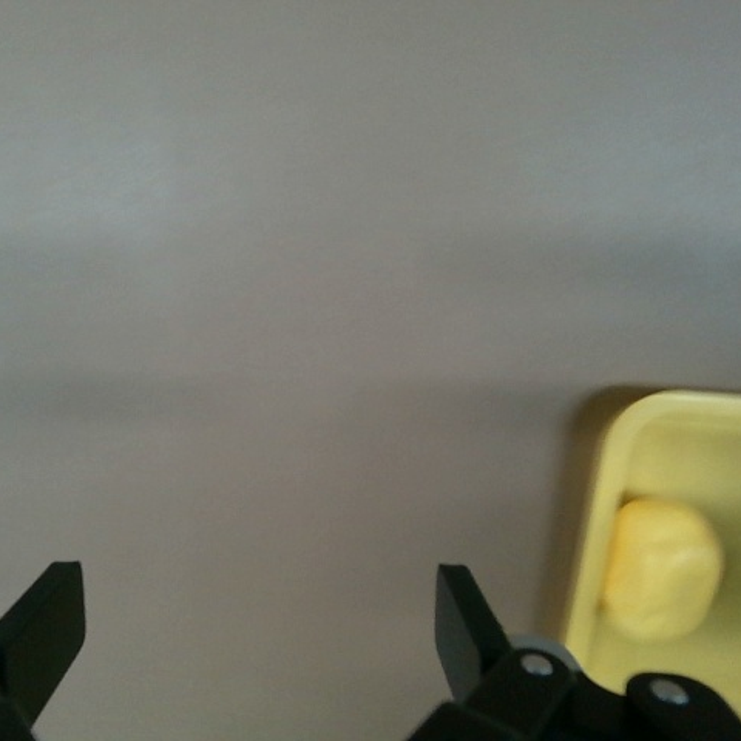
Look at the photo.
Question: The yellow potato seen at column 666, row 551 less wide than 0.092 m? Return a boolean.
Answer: true

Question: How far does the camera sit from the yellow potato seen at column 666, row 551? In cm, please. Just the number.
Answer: 36.0

